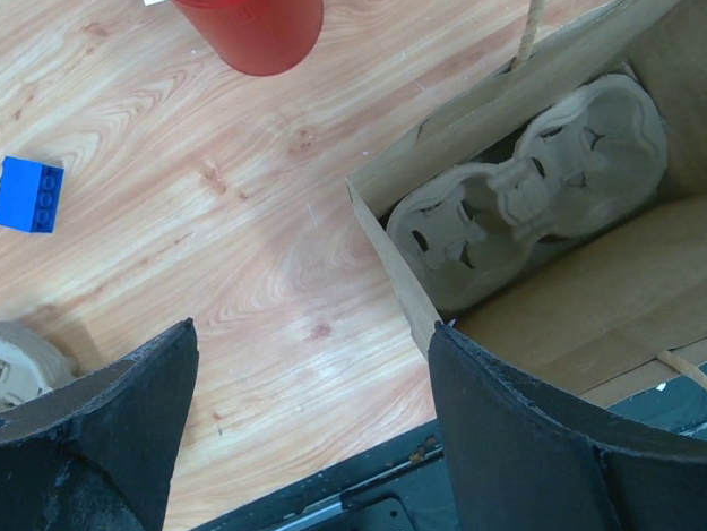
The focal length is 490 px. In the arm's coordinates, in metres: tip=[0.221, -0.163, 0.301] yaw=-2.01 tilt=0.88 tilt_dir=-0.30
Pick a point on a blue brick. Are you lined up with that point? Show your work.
Blue brick: pixel (31, 181)
Spot straight below the gripper: (365, 287)
Offset right in the picture ≈ -0.302 m
Offset up in the picture ≈ 0.090 m
Picture right, in the arm's axes = (cos(yaw), sin(yaw)) = (cos(-2.01), sin(-2.01)) = (-0.425, -0.905)
Picture up, in the arm's axes = (-sin(yaw), cos(yaw)) = (0.905, -0.425)
Move = offset right × picture right + offset up × picture up = -0.302 × (-0.425, -0.905) + 0.090 × (0.905, -0.425) = (0.210, 0.235) m
New position = tip + move = (0.221, -0.163) + (0.210, 0.235) = (0.431, 0.072) m
Distance to move = √(0.210² + 0.235²) = 0.315 m
Lined up (within 0.02 m)? 0.315 ≥ 0.02, so no
